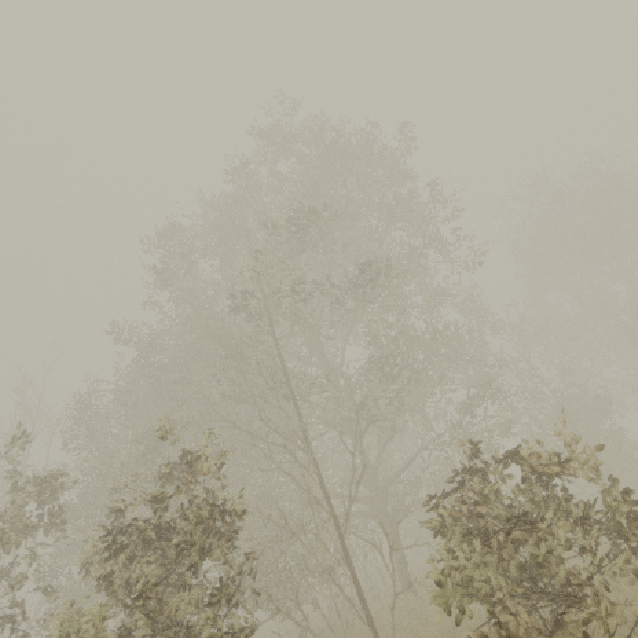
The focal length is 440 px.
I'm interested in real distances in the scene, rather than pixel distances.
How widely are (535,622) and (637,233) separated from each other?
3014 cm

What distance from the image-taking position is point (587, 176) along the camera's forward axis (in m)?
26.3

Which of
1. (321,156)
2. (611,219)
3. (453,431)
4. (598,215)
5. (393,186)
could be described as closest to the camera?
(453,431)

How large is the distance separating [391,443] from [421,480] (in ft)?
9.14

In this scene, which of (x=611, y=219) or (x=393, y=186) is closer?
(x=393, y=186)

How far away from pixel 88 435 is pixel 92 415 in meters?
0.90

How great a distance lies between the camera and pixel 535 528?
4.91 meters

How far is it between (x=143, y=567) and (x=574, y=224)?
29.9m

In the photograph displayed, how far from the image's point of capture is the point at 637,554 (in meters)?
5.15

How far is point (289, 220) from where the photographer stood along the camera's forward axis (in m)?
12.1

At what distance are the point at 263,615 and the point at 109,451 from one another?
16046 millimetres

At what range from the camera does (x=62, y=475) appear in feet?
29.9

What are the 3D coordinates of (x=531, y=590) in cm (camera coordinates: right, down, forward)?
(268, 341, 530)

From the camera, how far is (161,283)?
55.8 feet

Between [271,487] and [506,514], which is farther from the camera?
[271,487]

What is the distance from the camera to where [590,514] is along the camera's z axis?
5.46 m

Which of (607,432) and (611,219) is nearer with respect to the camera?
(607,432)

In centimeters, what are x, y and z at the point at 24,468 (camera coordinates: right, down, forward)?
(-1353, 691, 2148)

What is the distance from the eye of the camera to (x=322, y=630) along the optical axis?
14021 millimetres

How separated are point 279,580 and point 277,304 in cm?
774

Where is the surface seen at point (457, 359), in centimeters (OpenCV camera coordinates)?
(600, 173, 1846)

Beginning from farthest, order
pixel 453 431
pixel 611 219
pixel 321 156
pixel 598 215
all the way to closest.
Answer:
pixel 598 215
pixel 611 219
pixel 321 156
pixel 453 431

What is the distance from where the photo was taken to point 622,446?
1873cm
